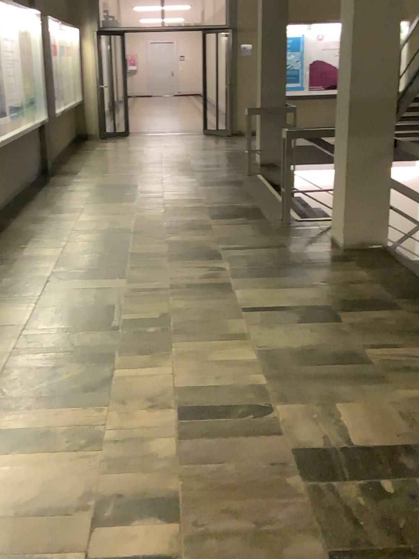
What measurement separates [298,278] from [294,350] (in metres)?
1.22

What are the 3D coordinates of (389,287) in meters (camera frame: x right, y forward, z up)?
(1.22, 4.62, -0.05)

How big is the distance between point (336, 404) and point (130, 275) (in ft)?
7.16

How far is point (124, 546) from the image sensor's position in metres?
2.20

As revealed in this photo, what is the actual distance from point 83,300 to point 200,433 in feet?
5.87

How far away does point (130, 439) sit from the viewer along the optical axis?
2830mm

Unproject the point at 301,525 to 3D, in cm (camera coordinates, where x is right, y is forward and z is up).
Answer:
(30, 231, -81)

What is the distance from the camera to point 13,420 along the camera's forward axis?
2.97m

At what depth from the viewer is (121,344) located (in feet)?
12.3

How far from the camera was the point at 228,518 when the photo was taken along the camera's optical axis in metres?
2.34

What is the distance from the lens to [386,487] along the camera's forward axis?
2.51 meters

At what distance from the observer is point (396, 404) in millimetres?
3103

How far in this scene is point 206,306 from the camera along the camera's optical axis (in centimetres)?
429

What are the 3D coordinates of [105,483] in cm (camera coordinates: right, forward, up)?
(-39, 254, -76)

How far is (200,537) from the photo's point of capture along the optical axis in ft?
7.36

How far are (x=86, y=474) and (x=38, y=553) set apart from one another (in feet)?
1.47
